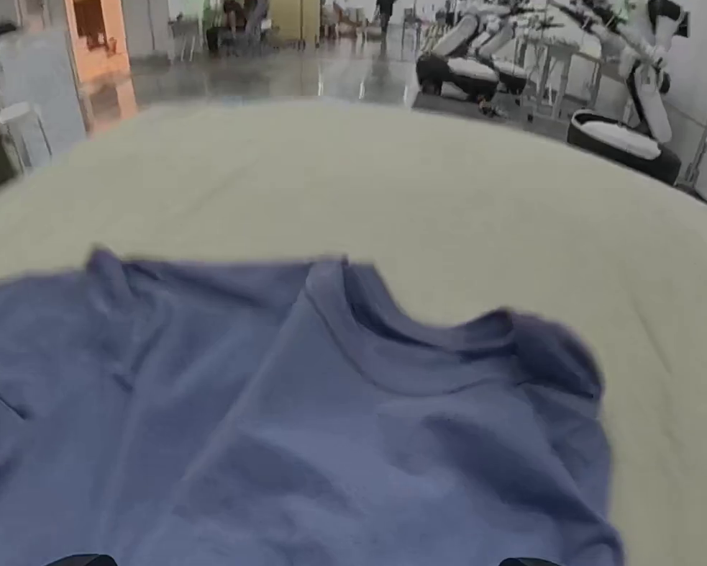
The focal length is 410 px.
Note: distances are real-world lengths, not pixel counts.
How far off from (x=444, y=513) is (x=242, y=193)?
0.376 m

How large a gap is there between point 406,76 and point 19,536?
5.081 metres

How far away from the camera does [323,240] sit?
35.4 centimetres

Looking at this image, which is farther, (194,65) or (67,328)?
(194,65)

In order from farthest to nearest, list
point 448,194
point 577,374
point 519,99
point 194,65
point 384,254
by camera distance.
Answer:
point 194,65 > point 519,99 > point 448,194 > point 384,254 > point 577,374

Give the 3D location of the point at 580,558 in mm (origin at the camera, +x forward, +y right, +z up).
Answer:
(131, 103, -110)

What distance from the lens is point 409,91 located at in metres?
3.713

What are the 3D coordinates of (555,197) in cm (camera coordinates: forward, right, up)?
(51.6, 27.2, 12.5)

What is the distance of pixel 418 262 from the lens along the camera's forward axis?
336 millimetres

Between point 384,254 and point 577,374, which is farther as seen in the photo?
point 384,254

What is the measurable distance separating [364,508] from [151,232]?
1.053ft

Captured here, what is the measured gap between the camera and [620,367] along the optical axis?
0.259 metres

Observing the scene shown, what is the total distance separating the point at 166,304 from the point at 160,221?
0.555 ft

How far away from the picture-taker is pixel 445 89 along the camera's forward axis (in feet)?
11.005

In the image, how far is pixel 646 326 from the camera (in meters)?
0.307

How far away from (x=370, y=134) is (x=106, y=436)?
59.5 cm

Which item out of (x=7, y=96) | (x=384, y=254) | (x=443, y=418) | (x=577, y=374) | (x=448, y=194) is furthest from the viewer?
(x=7, y=96)

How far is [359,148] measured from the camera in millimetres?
576

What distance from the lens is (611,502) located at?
16.9cm

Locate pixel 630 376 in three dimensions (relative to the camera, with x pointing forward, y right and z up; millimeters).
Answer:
(253, 205, -56)

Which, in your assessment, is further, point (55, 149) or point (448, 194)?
point (55, 149)

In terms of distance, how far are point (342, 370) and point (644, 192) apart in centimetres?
75.4

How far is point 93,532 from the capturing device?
5.01 inches
